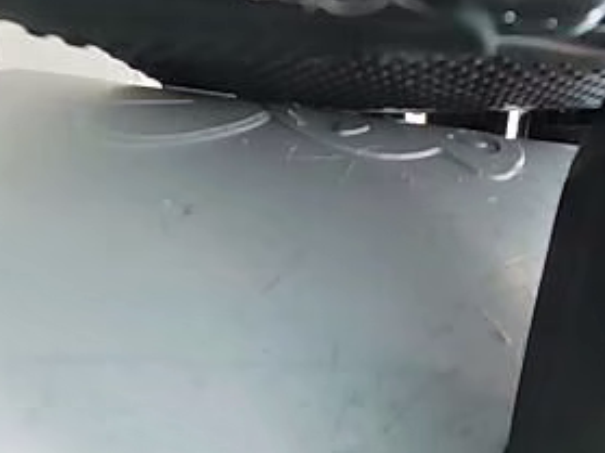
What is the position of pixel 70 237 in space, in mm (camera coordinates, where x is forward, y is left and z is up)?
(81, 27, -2)

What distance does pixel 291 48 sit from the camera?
2.75 inches

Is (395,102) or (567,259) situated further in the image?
(395,102)

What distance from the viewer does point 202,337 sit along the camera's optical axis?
0.256 ft

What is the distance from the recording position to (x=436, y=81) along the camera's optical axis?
7.8 centimetres

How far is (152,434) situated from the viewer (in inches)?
3.04

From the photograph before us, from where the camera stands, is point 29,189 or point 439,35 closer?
point 439,35

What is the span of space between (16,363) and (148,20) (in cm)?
4.1

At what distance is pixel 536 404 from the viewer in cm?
6.4

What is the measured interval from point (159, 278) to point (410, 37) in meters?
0.04

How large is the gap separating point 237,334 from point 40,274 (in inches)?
0.92

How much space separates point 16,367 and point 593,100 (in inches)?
2.87

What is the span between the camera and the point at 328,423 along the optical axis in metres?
0.08

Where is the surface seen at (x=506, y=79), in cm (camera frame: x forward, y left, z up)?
(7.2, -2.3, 1.7)

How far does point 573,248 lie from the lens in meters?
0.06

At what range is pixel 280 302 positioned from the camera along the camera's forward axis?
78mm

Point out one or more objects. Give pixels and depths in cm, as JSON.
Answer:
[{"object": "cup", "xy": [189, 367], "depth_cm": 7.8}]
